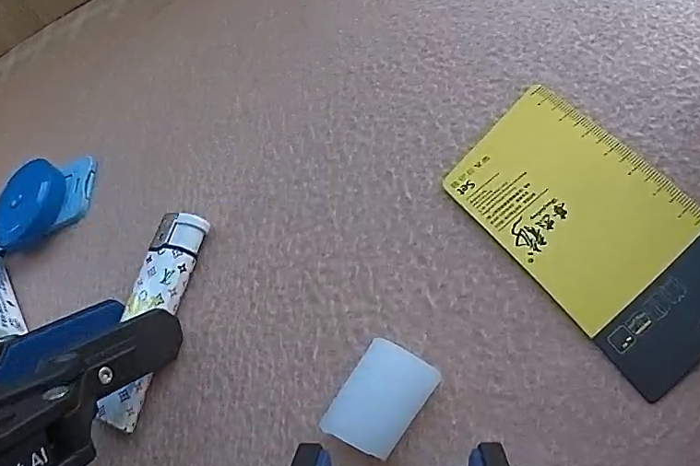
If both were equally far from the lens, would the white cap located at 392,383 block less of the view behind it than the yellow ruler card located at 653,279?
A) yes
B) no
A) yes
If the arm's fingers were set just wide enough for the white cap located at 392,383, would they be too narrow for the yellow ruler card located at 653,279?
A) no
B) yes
B) yes
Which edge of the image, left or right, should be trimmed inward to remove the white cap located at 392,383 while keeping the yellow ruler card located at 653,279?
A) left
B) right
A) left
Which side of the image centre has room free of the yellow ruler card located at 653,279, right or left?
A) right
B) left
B) left
